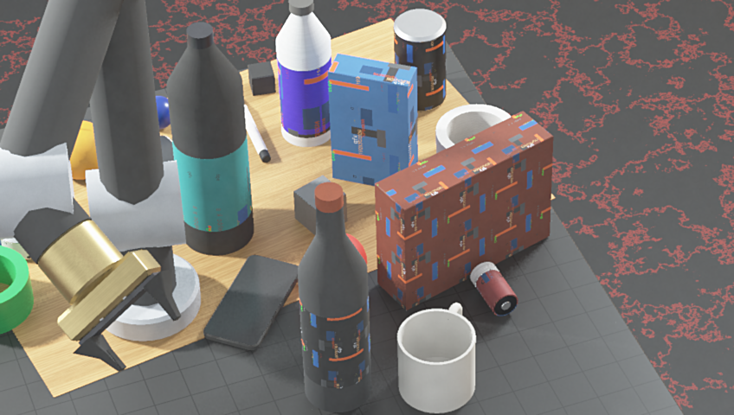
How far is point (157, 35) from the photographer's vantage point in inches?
175.30

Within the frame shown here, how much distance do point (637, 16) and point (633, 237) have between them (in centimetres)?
61.2

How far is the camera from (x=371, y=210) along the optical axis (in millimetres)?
2897

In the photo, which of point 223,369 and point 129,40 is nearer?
point 129,40

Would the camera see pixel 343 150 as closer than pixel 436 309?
No

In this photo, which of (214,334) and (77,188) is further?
(77,188)

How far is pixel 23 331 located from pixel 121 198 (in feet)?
0.784

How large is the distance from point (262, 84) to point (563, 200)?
3.745 feet

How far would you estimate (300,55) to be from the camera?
2.890 m

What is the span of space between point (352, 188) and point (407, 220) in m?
0.267

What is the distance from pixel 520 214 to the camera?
279.5cm

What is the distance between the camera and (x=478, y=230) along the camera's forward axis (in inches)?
108.75

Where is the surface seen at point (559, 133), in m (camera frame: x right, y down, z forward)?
(0.344, -0.132, 4.213)

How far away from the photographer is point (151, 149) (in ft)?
8.546

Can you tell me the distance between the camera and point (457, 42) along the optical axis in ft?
14.477

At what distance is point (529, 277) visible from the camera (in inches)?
110.43

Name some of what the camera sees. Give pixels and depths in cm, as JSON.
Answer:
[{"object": "marker", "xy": [256, 137], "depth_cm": 298.5}, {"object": "box", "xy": [463, 209], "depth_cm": 272.3}]

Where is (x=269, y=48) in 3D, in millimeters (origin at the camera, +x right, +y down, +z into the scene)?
(-182, -297, 4413)
